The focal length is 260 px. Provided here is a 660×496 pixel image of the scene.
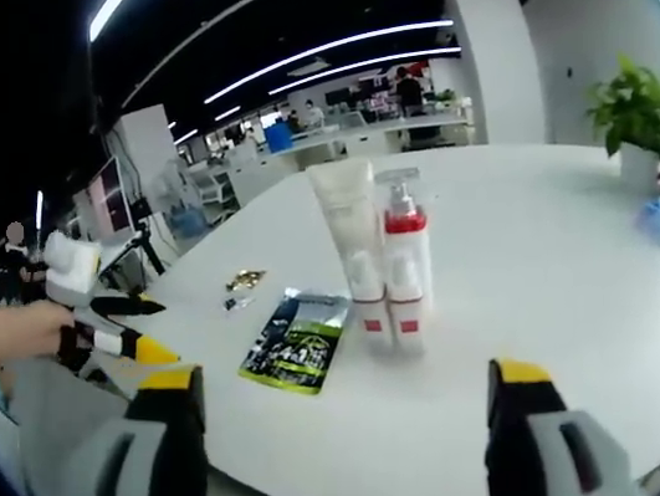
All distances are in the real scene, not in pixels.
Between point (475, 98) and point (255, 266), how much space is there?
2.811 meters

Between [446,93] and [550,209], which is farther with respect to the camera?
[446,93]

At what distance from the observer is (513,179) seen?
535 millimetres

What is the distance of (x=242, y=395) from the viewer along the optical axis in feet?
0.805

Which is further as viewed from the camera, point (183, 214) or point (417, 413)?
point (183, 214)

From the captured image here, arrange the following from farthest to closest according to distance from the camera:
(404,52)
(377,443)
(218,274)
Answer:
(404,52)
(218,274)
(377,443)

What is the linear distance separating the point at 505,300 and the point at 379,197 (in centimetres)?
19.5

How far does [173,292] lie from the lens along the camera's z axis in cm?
51.9

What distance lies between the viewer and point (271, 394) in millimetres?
241

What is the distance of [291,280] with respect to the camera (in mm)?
426

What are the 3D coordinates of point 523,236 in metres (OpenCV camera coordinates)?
(0.312, -0.019, 0.335)

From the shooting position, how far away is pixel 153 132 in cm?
353.8

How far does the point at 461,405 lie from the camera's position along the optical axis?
0.171 meters

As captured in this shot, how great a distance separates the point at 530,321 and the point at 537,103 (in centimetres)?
276.8

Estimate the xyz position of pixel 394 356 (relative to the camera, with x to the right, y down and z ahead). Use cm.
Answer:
(6.5, 11.1, 24.4)

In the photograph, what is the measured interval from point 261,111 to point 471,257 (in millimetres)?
6039

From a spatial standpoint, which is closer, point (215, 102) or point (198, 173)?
point (198, 173)

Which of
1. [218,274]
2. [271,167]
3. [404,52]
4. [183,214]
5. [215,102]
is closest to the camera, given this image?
[218,274]

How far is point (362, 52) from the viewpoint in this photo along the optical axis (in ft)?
14.075

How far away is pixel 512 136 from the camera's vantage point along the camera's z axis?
1959 millimetres

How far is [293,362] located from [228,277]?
0.964 feet

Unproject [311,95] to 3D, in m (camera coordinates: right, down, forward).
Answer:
(-0.456, -3.409, 5.086)

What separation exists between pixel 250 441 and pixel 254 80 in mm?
6060
